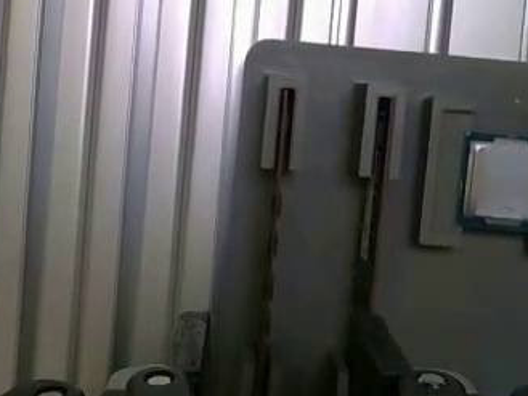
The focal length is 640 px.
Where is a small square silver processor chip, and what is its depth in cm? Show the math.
Position in the image: (507, 185)
Endpoints: (503, 229), (509, 137)
Span in the image = √((509 − 503)² + (229 − 137)²) = 92 px
Actual span ≈ 3.6 cm
Distance from the camera = focal length × actual span ÷ span in the image = 640 × 3.6 ÷ 92 = 25.0 cm
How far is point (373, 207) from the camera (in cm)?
24.7
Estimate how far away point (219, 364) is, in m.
0.254
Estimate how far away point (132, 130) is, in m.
0.259
